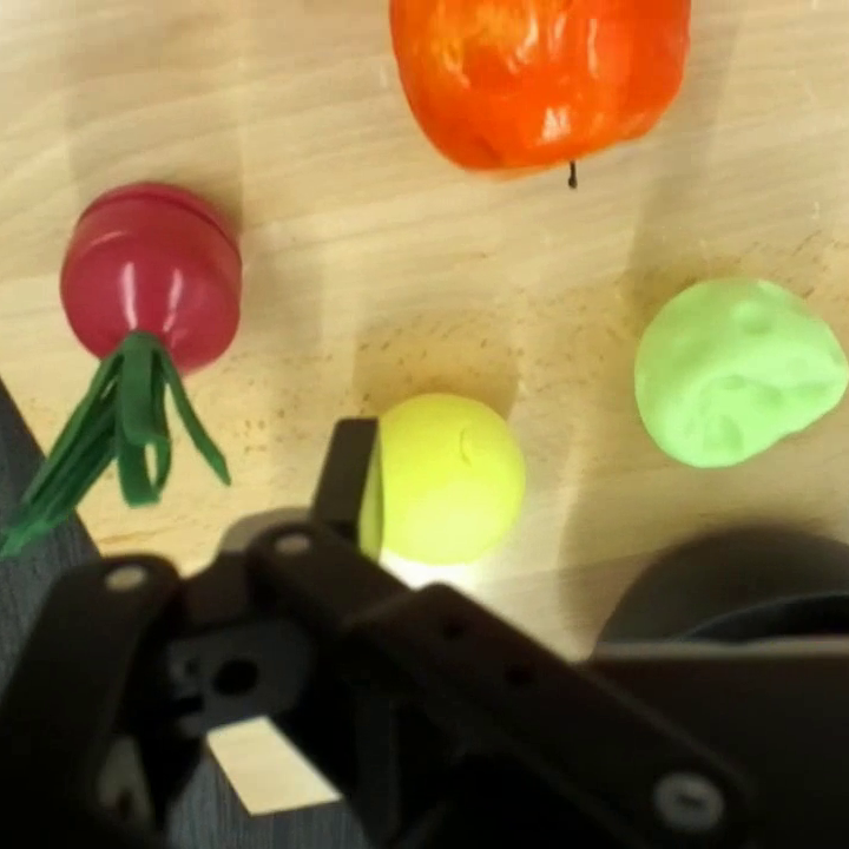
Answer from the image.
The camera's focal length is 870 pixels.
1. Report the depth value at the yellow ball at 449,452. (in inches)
Close to 10.9 inches.
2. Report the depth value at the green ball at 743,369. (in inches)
Close to 10.2 inches.
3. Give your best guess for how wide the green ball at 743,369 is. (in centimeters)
6.0 centimeters
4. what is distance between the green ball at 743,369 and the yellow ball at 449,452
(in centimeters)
About 9.4 centimeters.
